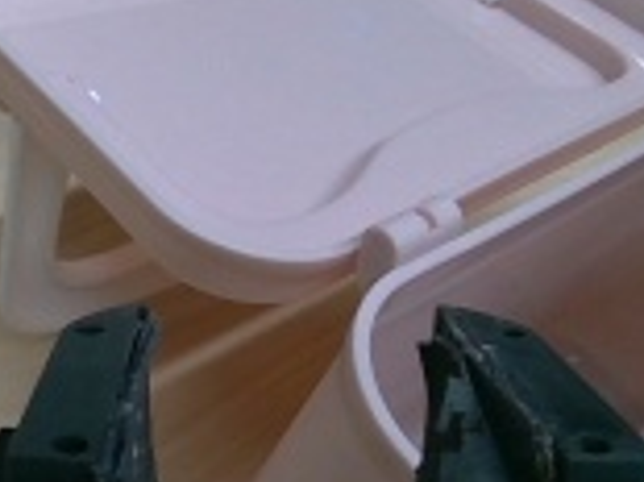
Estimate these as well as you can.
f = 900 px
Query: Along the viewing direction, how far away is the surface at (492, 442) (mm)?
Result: 90 millimeters
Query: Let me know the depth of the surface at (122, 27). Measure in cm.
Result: 24.1 centimeters
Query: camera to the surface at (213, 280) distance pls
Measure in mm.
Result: 169 millimeters
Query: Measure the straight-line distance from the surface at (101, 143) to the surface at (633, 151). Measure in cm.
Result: 12.2 centimeters
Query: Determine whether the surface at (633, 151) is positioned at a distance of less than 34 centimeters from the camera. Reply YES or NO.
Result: YES
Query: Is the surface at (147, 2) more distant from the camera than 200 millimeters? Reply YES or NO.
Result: YES
